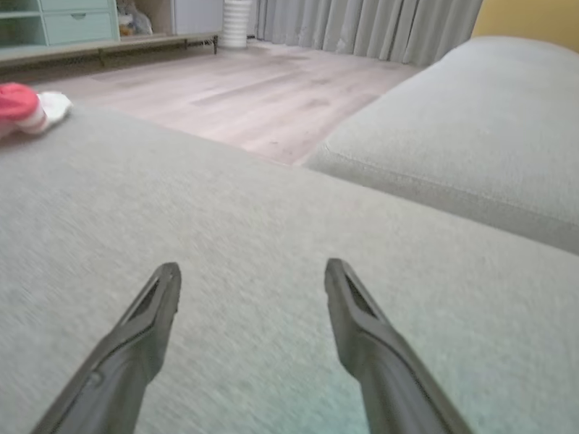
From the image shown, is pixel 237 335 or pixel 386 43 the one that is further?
pixel 386 43

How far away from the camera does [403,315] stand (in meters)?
0.157

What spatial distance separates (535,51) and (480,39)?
1.677ft

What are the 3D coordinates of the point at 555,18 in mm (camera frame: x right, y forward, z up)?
(1420, 2100, 1063)

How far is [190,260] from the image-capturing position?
170mm

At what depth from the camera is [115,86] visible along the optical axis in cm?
189.3

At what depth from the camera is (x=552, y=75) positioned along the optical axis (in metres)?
0.951

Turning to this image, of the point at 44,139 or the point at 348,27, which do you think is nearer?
the point at 44,139

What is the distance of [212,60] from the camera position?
270.2 cm

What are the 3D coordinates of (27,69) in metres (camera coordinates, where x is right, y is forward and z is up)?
(-1.547, 1.987, 0.879)

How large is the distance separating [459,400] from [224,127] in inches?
58.63

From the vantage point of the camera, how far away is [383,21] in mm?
3299

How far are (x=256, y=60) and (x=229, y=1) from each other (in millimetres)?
567

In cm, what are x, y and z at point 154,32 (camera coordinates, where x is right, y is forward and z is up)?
(-94.4, 248.9, 128.9)

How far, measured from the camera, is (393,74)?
2838mm

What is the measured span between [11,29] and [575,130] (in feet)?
7.959

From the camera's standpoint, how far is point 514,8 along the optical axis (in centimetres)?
218.1

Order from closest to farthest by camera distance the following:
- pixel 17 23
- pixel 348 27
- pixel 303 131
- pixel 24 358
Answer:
pixel 24 358, pixel 303 131, pixel 17 23, pixel 348 27

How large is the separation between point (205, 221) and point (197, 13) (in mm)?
2837

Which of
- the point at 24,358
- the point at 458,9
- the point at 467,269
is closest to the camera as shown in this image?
the point at 24,358

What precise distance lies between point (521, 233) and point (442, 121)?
0.652 ft

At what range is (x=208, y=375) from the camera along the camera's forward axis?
0.119 meters

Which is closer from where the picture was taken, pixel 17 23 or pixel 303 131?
pixel 303 131
